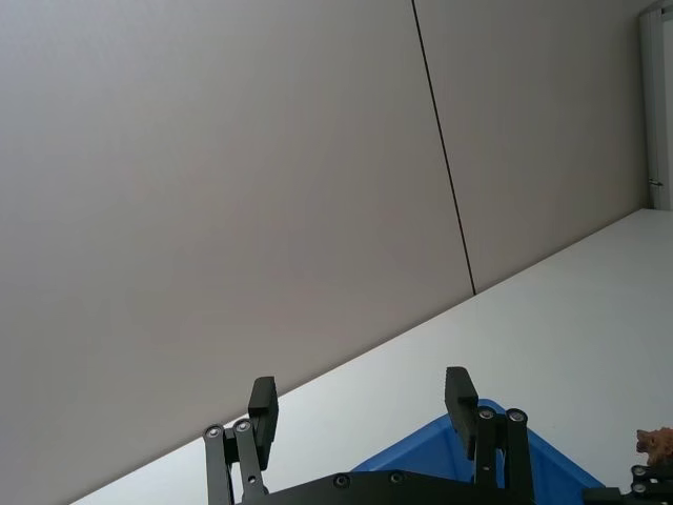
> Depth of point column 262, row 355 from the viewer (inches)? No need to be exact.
22
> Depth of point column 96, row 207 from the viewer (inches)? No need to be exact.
18
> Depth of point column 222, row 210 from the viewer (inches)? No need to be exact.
20
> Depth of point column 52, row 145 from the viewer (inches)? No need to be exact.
17
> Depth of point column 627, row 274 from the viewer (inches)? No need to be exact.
25
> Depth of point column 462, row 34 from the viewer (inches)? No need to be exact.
23
